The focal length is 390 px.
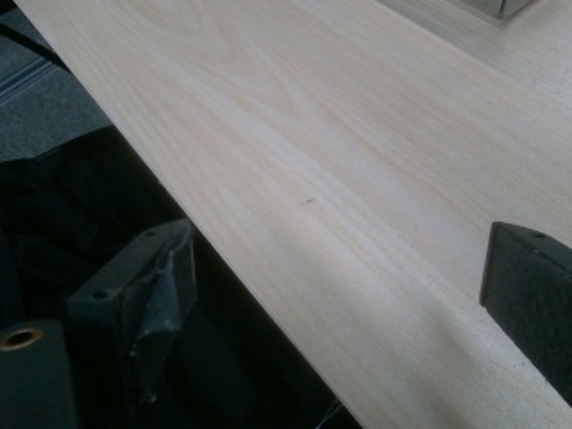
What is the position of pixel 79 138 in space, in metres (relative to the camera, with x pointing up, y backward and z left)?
(0.067, -0.350, 0.183)

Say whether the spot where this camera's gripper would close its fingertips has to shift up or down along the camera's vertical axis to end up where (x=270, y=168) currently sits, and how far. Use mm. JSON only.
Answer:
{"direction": "up", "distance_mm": 25}

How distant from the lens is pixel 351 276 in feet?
0.43

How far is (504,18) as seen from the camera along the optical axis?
17.2cm

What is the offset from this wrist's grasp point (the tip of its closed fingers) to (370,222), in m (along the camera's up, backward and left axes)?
(0.004, -0.028, -0.017)

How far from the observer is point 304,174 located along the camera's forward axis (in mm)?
153

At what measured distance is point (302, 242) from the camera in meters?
0.14

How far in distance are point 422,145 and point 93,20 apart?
19.4 centimetres

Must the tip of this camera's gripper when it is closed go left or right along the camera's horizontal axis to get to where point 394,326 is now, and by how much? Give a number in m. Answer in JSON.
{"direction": "right", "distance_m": 0.021}

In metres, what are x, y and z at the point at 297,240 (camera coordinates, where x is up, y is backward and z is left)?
(-0.009, -0.141, -0.004)

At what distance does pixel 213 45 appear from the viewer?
7.68 inches

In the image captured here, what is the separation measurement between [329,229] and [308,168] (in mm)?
28

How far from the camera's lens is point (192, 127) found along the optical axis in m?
0.17

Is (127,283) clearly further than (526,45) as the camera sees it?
No

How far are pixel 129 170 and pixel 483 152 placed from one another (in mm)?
247

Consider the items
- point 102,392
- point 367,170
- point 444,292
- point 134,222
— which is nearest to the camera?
point 102,392

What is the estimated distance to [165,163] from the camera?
16.6cm

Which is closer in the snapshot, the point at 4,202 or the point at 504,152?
the point at 504,152

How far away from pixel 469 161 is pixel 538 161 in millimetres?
25

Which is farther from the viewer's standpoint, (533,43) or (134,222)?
(134,222)

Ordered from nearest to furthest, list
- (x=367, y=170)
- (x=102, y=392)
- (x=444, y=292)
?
1. (x=102, y=392)
2. (x=444, y=292)
3. (x=367, y=170)

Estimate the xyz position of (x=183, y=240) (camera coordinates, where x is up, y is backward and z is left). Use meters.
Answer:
(-0.006, -0.091, 0.024)

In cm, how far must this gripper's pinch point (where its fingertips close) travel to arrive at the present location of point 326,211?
3.3

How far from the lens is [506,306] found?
86mm

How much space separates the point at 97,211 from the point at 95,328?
0.797ft

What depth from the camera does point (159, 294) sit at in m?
0.08
